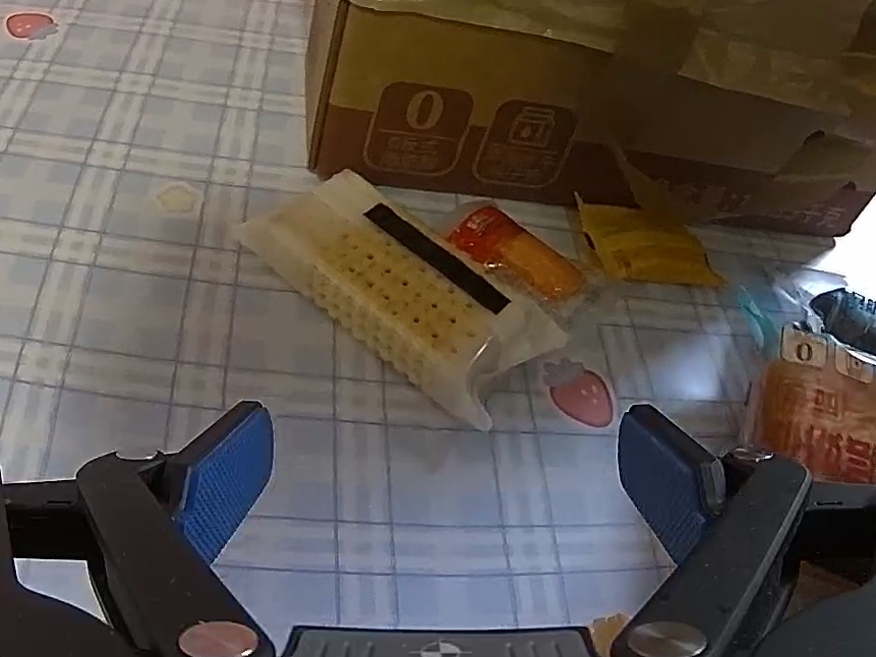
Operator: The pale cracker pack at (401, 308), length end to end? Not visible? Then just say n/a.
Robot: 3.8 inches
